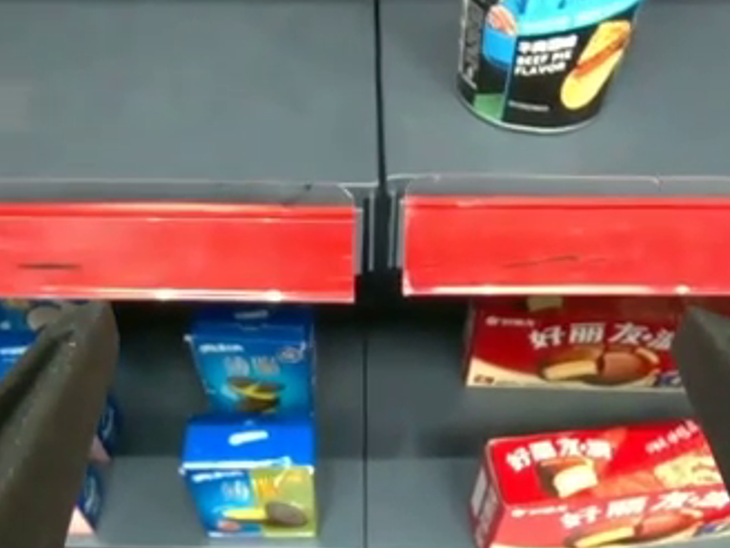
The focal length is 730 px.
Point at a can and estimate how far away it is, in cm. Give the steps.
Pixel: (553, 3)
Edge pixels: (461, 40), (628, 40)
Size in pixels = 628 − 461 = 167 px
True size ≈ 6.6 cm
Depth = focal length × true size / size in pixels = 730 × 6.6 / 167 = 28.9 cm
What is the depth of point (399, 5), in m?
0.37
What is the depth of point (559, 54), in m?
0.28
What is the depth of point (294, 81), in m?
0.34
